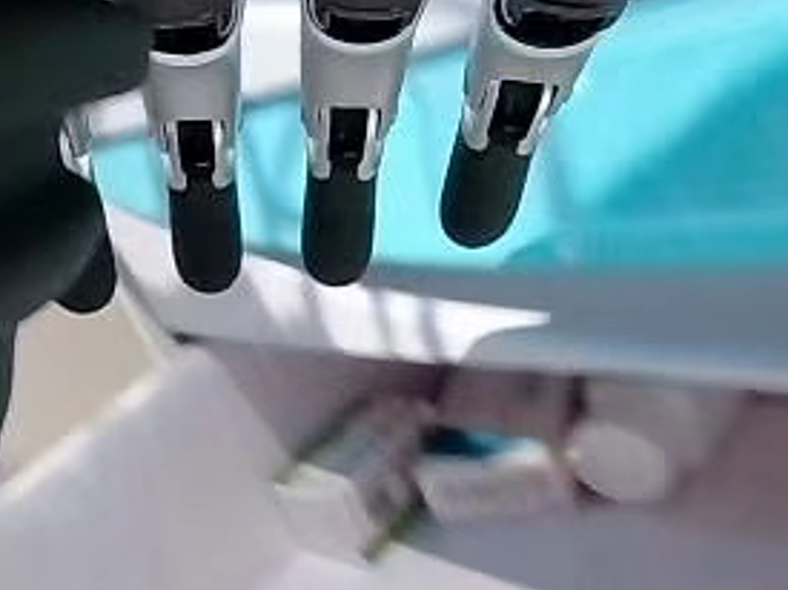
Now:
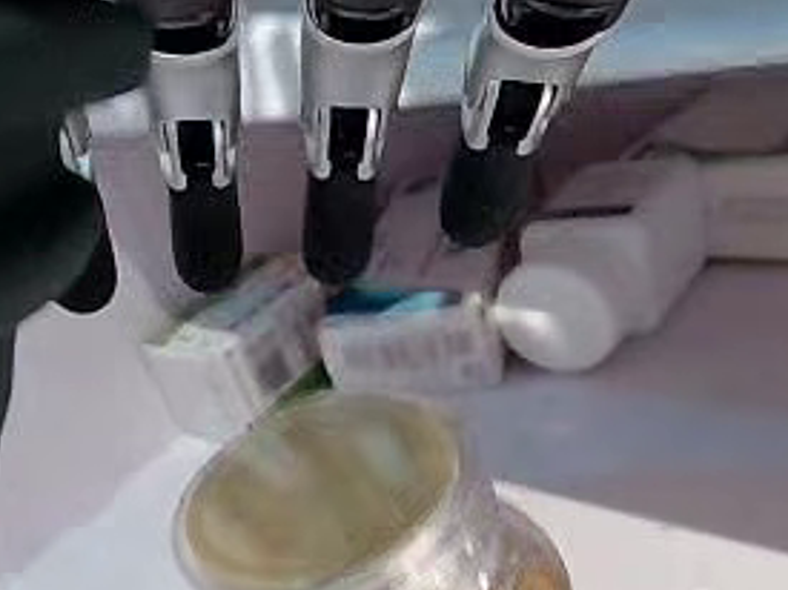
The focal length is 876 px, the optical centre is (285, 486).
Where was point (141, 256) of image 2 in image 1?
[266, 409]
